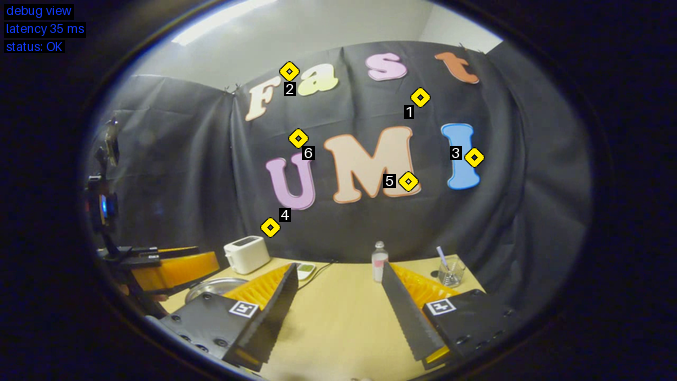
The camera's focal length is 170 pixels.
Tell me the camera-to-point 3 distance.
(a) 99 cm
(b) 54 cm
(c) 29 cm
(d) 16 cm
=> (b)
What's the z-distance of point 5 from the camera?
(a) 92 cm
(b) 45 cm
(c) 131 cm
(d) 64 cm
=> (d)
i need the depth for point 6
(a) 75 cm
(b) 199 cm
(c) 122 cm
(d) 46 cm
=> (a)
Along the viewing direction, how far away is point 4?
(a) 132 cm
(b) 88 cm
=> (b)
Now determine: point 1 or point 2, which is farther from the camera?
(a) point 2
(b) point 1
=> (a)
